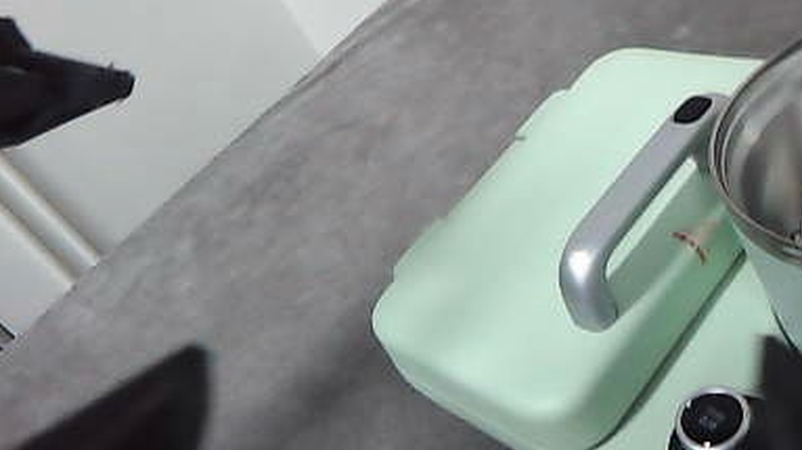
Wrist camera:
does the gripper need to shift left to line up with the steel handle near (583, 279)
No

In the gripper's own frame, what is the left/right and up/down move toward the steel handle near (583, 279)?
4.6 cm right / 14.1 cm down

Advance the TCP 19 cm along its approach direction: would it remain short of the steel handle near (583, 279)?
Yes

